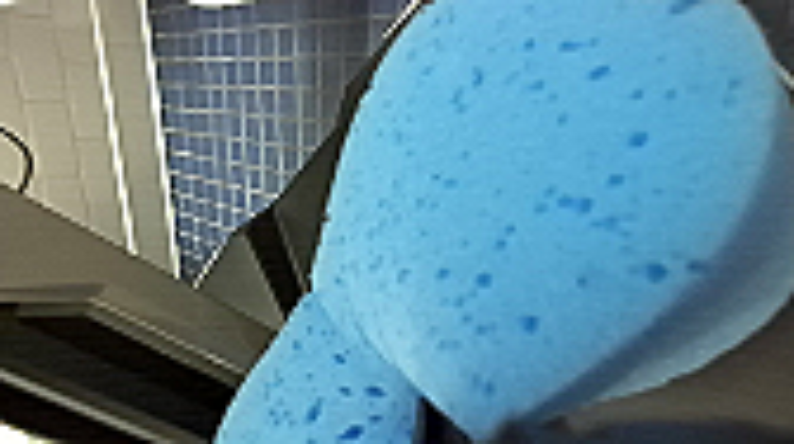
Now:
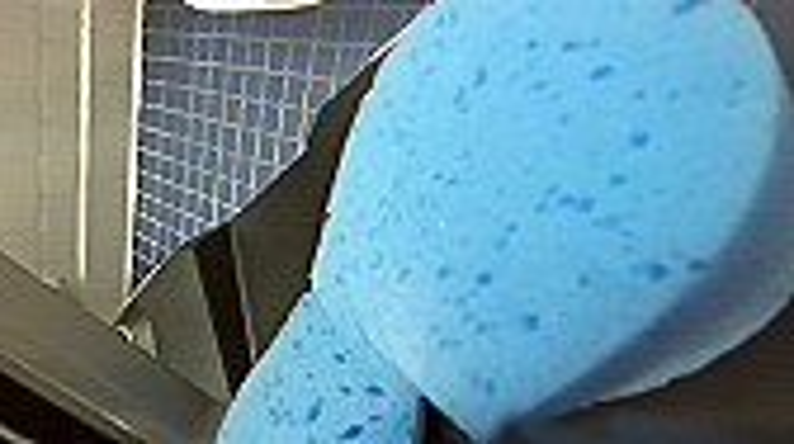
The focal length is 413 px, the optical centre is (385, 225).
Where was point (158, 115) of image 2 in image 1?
[180, 117]
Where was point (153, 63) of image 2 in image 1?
[167, 67]
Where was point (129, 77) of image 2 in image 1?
[147, 84]
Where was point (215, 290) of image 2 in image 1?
[274, 271]
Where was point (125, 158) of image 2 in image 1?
[156, 162]
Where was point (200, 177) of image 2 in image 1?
[229, 169]
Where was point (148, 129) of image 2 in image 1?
[173, 132]
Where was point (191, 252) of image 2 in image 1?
[244, 237]
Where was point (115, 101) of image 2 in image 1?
[139, 110]
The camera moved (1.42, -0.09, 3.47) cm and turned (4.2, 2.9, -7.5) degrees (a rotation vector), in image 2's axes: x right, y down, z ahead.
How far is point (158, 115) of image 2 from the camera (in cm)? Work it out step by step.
Match in image 1: (180, 117)
Lens distortion: small
Corrected for the turn = (180, 117) rotated by (-4.2, -2.9, 7.5) degrees = (172, 119)
Shift in x = 172 - 158 = 14 px
Pixels from centre = 172 - 385 = -213 px
Depth = (focal length * move right - pixels from centre * move ahead) / shift = (413 * 1.42 - (-213) * 3.47) / 14 = (586.46 - (-739.11)) / 14 = 1325.57 / 14 = 94.7 cm
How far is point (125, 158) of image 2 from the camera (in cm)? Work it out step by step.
Match in image 1: (156, 162)
Lens distortion: small
Corrected for the turn = (156, 162) rotated by (-4.2, -2.9, 7.5) degrees = (139, 160)
Shift in x = 139 - 125 = 14 px
Pixels from centre = 139 - 385 = -246 px
Depth = (focal length * move right - pixels from centre * move ahead) / shift = (413 * 1.42 - (-246) * 3.47) / 14 = (586.46 - (-853.62)) / 14 = 1440.08 / 14 = 102.9 cm
